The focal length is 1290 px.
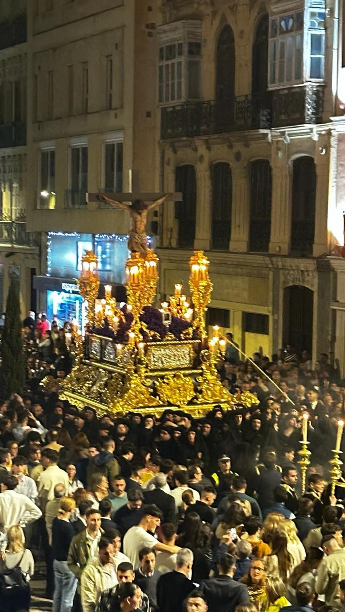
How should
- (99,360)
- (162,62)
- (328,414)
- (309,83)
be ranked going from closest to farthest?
1. (328,414)
2. (99,360)
3. (309,83)
4. (162,62)

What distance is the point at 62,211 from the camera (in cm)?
4116

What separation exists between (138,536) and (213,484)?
3343 millimetres

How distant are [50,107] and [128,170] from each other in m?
7.43

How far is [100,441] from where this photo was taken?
16.5 metres

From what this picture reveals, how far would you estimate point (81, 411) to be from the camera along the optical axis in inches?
761

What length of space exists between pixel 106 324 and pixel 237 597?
42.7 ft

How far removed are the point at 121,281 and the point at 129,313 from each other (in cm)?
1437

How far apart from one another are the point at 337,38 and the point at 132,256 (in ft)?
28.9

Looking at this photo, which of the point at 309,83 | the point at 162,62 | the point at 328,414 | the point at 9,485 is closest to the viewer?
the point at 9,485

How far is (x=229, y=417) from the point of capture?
60.1ft

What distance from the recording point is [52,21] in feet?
137

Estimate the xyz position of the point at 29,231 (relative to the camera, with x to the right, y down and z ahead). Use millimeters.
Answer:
(-4862, -2540, 44034)

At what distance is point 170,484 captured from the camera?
544 inches

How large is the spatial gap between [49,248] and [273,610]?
110ft

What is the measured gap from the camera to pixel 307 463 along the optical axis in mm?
13537

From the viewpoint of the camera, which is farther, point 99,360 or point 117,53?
point 117,53

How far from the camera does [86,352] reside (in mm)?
23093

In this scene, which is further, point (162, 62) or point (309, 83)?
point (162, 62)

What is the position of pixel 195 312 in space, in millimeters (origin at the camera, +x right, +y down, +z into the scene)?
(406, 106, 22594)

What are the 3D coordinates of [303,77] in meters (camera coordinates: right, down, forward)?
(2.86, -5.01, 28.30)

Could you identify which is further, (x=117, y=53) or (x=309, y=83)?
(x=117, y=53)

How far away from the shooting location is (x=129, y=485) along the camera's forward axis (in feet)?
44.2
